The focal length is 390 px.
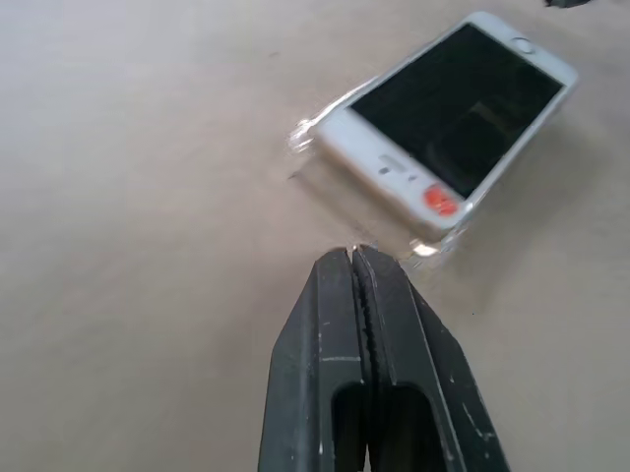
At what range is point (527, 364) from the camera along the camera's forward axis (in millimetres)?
102

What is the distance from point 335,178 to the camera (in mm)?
122

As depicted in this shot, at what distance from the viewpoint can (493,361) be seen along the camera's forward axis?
10.0 centimetres

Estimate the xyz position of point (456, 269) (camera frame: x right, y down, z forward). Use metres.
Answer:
(0.041, 0.009, 0.114)

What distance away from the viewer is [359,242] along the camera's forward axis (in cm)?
11.5

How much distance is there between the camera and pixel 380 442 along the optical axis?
0.06 m

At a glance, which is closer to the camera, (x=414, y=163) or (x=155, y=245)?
(x=155, y=245)

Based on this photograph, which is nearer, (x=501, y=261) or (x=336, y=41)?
(x=501, y=261)

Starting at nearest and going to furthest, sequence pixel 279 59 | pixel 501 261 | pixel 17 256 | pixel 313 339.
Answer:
pixel 313 339, pixel 17 256, pixel 501 261, pixel 279 59

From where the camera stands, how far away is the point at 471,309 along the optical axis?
0.353ft

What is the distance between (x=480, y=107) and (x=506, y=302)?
0.246ft

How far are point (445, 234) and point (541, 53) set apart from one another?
108 millimetres

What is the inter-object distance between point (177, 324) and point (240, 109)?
7.6 cm

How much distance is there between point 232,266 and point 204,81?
0.241 feet

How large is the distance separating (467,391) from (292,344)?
2.8 centimetres

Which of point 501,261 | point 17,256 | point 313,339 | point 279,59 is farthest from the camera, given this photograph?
point 279,59

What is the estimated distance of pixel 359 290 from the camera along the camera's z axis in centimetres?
7.7

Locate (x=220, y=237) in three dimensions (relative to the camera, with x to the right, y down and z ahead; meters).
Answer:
(-0.025, 0.000, 0.103)

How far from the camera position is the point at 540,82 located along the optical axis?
0.16 meters

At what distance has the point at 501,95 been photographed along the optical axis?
0.487 ft

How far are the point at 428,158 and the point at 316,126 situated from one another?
39 mm

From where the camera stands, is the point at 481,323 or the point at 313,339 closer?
the point at 313,339

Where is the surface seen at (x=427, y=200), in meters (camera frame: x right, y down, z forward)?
(0.035, -0.012, 0.121)
